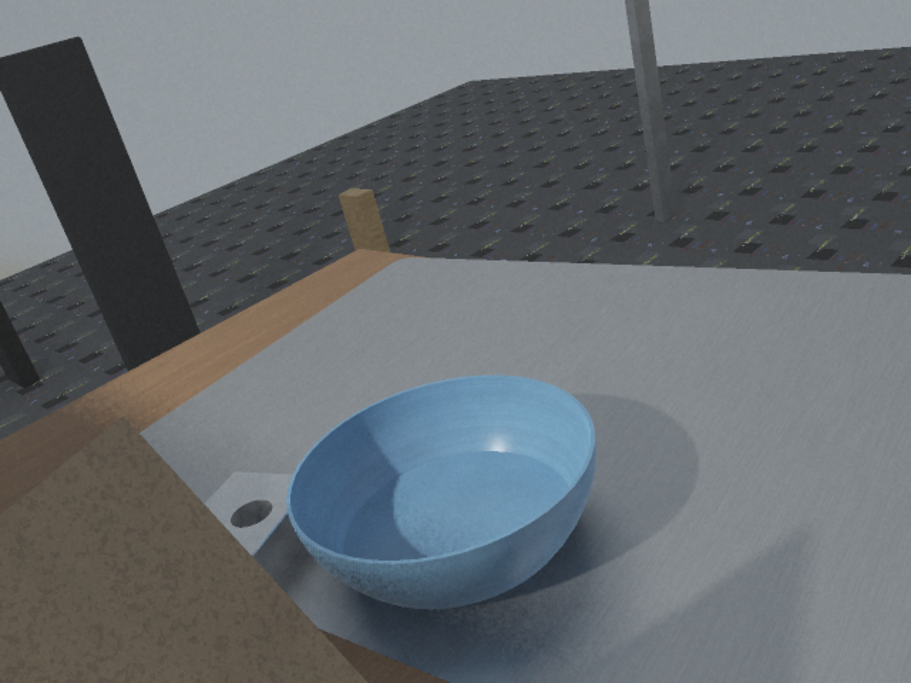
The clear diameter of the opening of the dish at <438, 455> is 124 millimetres.
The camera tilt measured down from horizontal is 25 deg.
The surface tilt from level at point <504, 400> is 75 deg.
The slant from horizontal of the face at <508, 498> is 0 deg.
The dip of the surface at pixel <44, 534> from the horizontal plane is 62 deg.
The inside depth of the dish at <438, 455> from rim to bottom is 33 millimetres.
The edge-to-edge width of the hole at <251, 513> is 19 millimetres.
